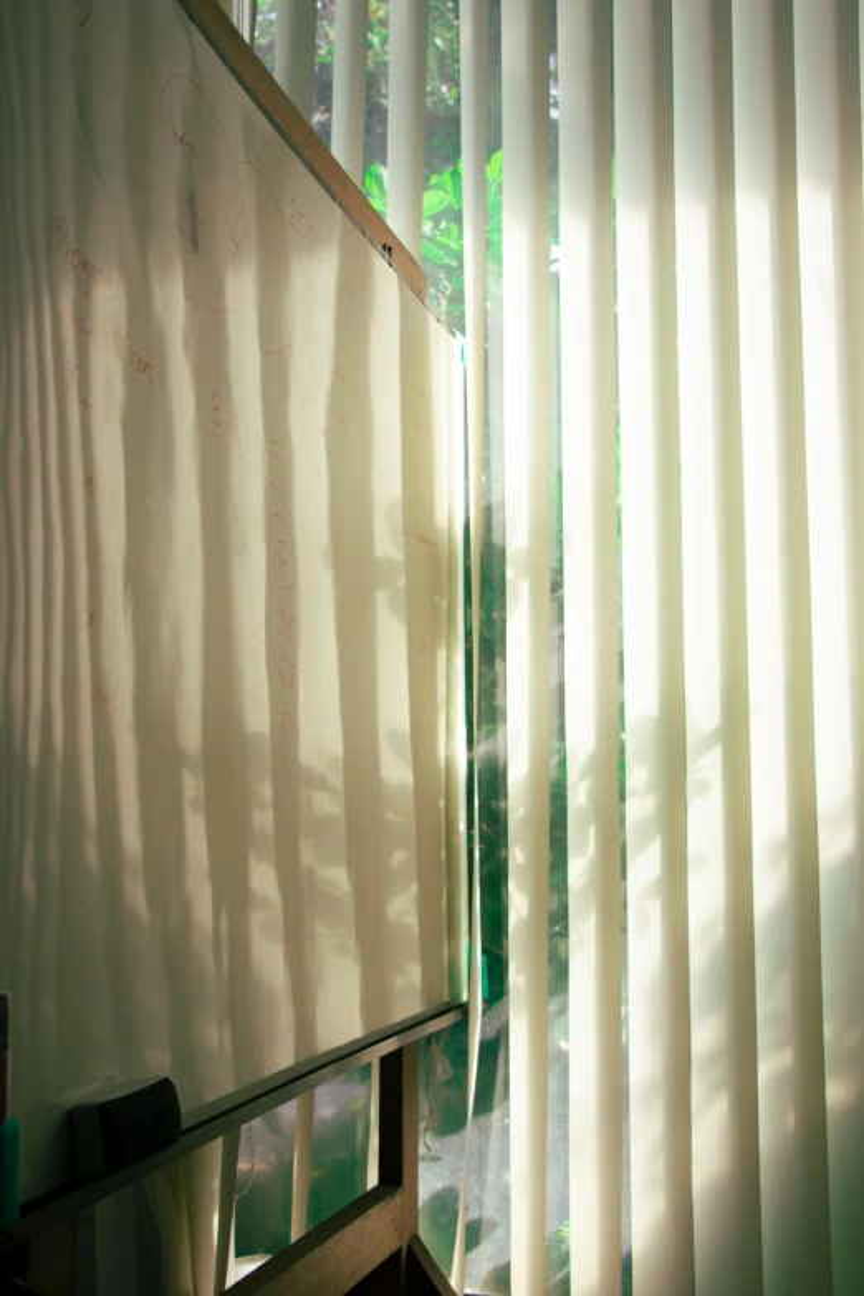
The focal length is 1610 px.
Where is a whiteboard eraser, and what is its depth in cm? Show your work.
Pixel: (123, 1126)
Edge pixels: (72, 1157), (176, 1096)
Apparent size = √((176 - 72)² + (1157 - 1096)²) = 121 px
Actual size ≈ 10.0 cm
Distance from the camera = focal length · actual size / apparent size = 1610 · 10.0 / 121 = 133.1 cm
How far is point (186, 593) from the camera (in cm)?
150.1
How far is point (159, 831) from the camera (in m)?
1.451
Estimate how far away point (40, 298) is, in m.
1.309
